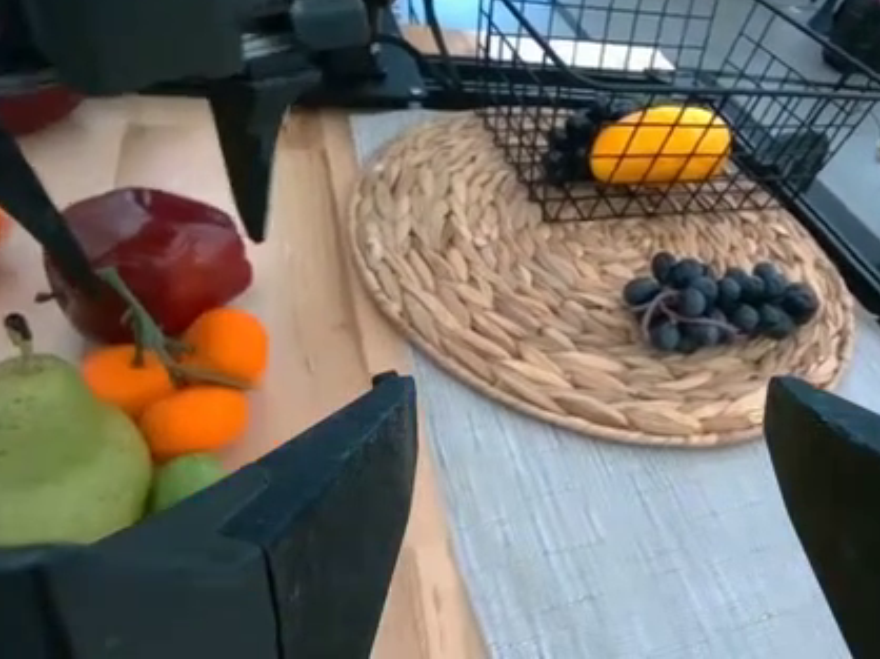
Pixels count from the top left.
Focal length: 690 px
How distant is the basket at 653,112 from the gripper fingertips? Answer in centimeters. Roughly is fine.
42 centimeters, roughly.
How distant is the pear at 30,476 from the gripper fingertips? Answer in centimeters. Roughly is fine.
22 centimeters, roughly.
